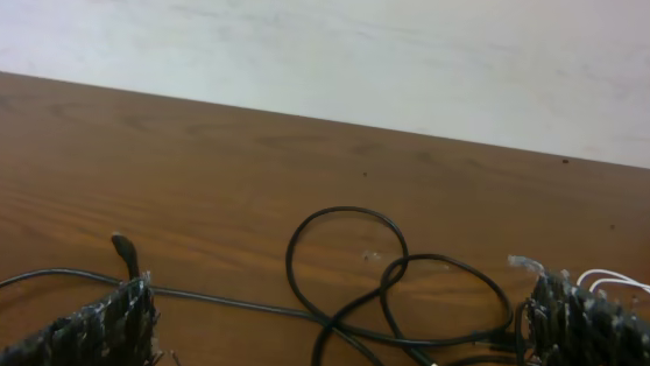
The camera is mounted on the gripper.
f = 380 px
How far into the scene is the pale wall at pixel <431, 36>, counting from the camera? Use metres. I'd estimate 0.53 m.
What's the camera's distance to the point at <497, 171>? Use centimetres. Looks like 53 cm.
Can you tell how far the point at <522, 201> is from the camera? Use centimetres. Around 47 cm.
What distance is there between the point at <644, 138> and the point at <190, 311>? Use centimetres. Straight line: 69 cm.
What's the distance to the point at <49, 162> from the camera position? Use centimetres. It's 42 cm away.
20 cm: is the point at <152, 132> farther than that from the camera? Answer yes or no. yes
